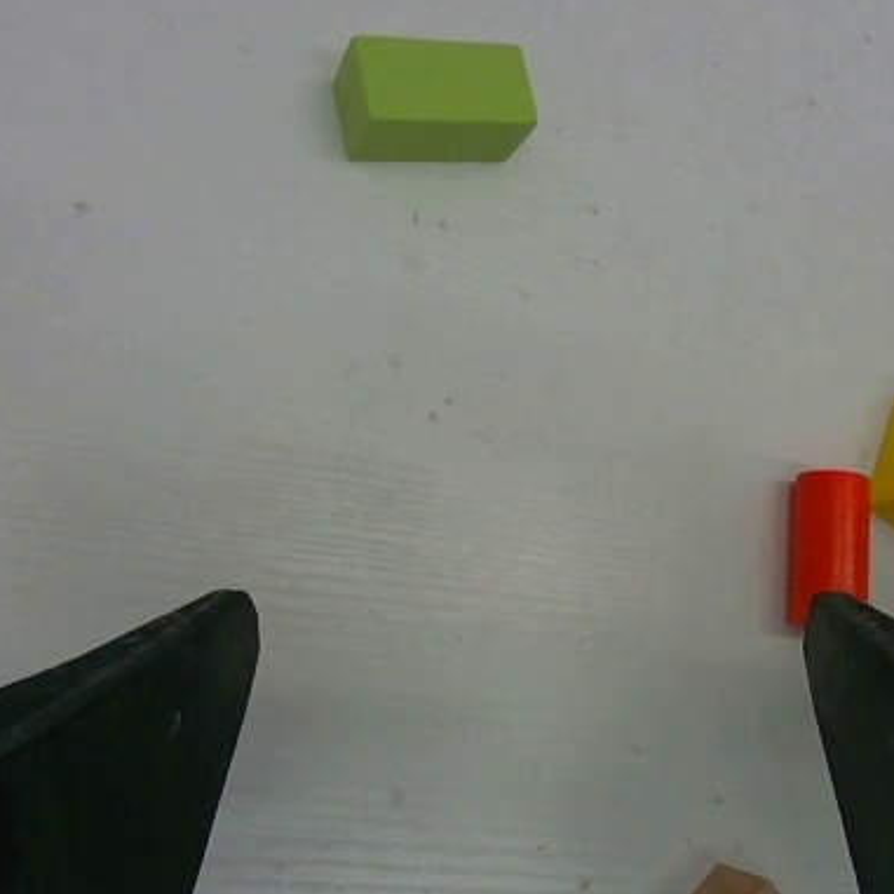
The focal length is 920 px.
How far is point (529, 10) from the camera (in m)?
0.287
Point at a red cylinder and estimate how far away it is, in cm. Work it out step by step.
Pixel: (829, 500)
Opposite edges: (792, 546), (869, 549)
Apparent size = √((869 − 792)² + (549 − 546)²) = 77 px
True size ≈ 2.4 cm
Distance = focal length × true size / apparent size = 920 × 2.4 / 77 = 28.7 cm
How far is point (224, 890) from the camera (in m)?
0.210
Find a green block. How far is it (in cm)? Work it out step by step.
Pixel: (418, 99)
Opposite edges: (336, 98), (531, 98)
Apparent size = 531 − 336 = 195 px
True size ≈ 5.3 cm
Distance = focal length × true size / apparent size = 920 × 5.3 / 195 = 25.0 cm
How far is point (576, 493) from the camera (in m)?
0.268
